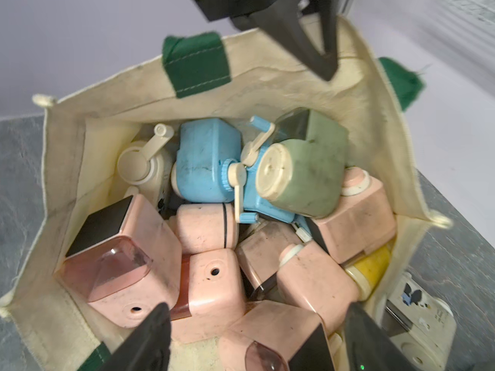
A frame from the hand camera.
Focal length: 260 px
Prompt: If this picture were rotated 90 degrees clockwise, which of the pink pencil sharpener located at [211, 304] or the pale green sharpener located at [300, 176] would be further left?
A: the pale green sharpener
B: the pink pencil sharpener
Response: B

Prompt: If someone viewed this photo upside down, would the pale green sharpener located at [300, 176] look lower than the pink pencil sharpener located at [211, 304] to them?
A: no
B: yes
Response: B

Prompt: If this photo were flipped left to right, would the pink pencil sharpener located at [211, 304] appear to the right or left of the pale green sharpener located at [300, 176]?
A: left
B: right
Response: B

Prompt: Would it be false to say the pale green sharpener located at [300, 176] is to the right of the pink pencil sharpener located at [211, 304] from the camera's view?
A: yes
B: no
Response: B

